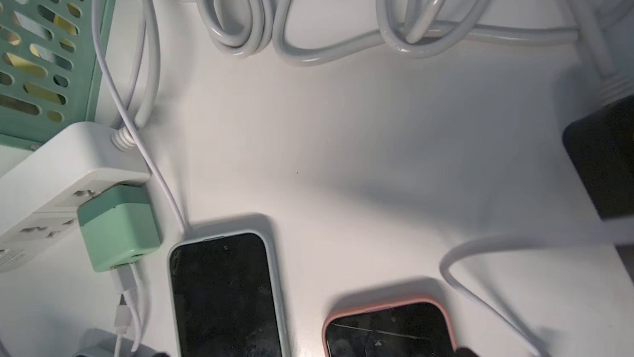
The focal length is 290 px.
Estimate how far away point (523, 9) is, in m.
0.162
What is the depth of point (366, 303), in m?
0.175
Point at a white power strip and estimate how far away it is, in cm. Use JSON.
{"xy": [21, 215], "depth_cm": 18.1}
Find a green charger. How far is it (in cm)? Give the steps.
Position in the image: (117, 222)
Endpoints: (106, 190), (130, 262)
Apparent span = sqrt((130 - 106)^2 + (262 - 190)^2) = 76 px
True span ≈ 4.7 cm
Depth = focal length * true span / apparent span = 290 * 4.7 / 76 = 17.9 cm
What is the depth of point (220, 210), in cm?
20.0
